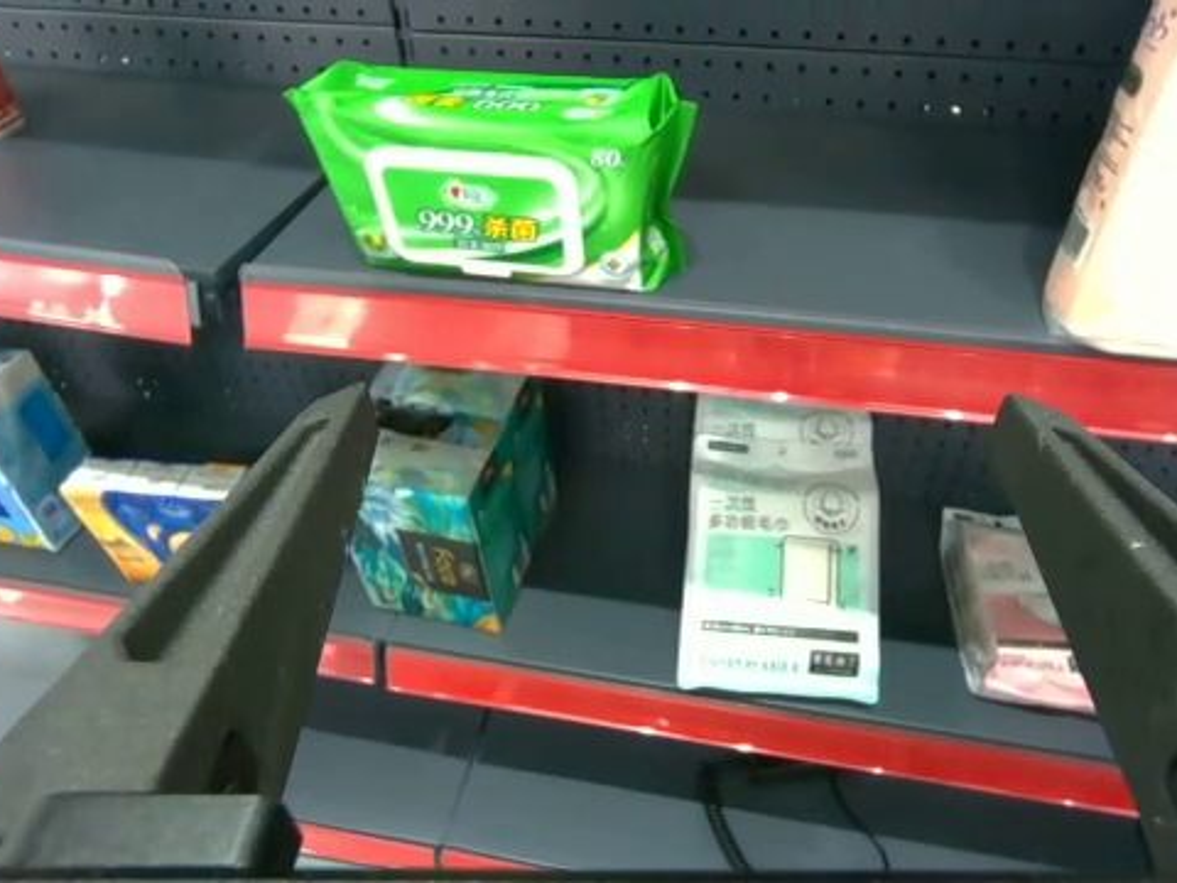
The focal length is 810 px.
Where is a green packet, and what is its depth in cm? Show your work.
Location: (501, 172)
Opposite edges: (324, 168), (672, 182)
Size in pixels = √((672 − 324)² + (182 − 168)²) = 348 px
Actual size ≈ 17.7 cm
Distance = focal length × actual size ÷ size in pixels = 810 × 17.7 ÷ 348 = 41.2 cm
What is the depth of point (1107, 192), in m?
0.381
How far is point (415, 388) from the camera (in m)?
0.678
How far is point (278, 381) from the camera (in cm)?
82.8
